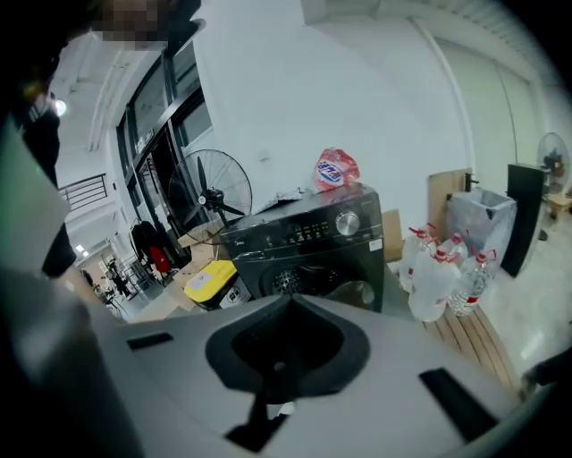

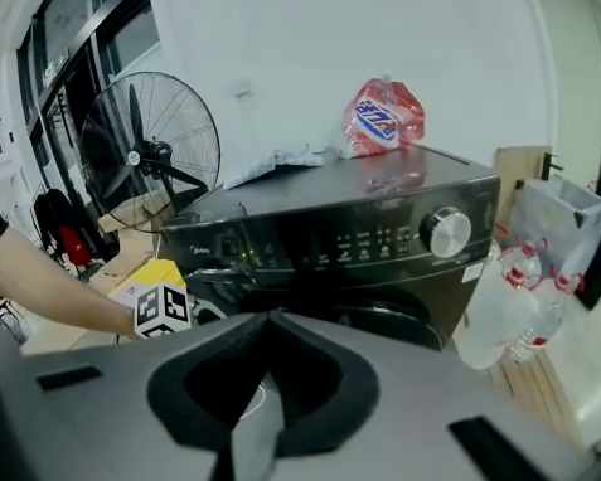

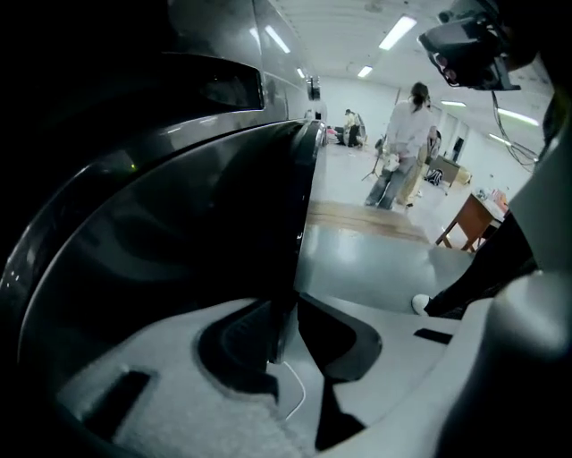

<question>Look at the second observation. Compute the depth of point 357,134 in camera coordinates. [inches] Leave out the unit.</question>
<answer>16.6</answer>
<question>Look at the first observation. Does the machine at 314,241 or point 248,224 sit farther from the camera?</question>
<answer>point 248,224</answer>
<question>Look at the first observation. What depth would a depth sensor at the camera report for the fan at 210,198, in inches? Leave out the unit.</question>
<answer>38.8</answer>
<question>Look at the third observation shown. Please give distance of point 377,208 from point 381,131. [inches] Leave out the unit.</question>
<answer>140.8</answer>
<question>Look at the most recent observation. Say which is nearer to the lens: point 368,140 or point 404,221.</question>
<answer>point 404,221</answer>
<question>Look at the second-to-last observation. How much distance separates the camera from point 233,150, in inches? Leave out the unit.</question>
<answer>36.3</answer>
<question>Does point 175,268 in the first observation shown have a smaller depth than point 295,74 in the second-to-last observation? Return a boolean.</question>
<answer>false</answer>
